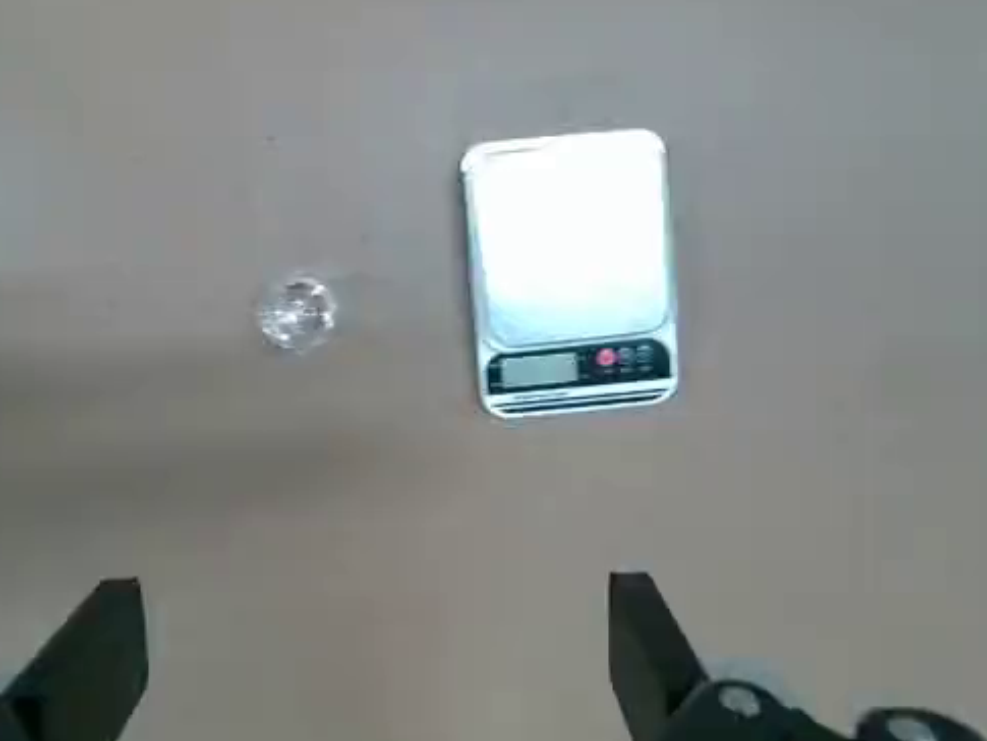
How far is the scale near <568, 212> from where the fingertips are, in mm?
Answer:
435mm.
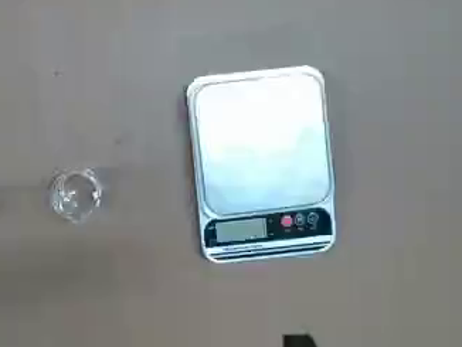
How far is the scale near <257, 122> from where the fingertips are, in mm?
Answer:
440mm.
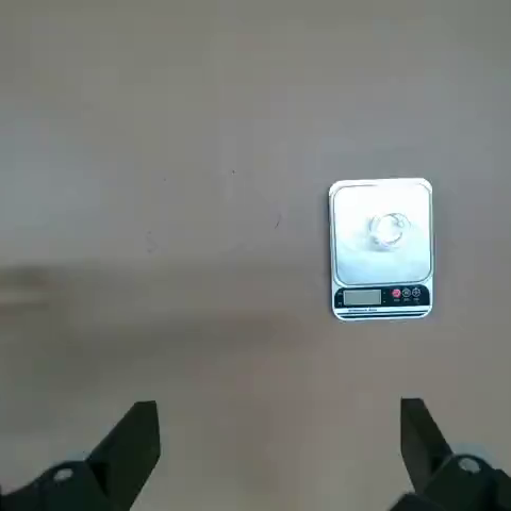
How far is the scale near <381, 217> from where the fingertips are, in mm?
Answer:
450mm.
